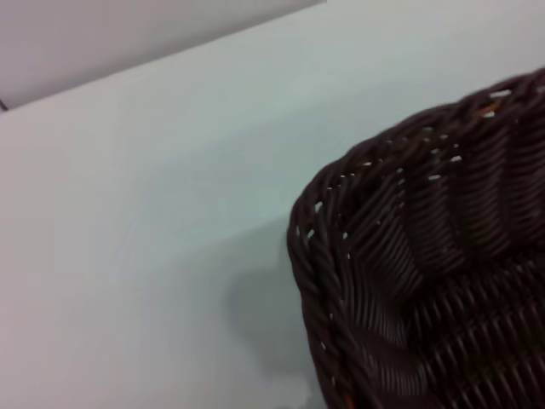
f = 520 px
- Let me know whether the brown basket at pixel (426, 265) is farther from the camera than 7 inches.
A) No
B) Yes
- B) Yes
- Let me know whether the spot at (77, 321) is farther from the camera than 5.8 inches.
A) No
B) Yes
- B) Yes
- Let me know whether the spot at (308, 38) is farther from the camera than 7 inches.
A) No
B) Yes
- B) Yes
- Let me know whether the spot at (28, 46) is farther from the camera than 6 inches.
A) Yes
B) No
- A) Yes
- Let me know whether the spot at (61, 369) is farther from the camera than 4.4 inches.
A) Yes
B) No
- A) Yes
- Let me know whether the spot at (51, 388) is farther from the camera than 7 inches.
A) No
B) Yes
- B) Yes
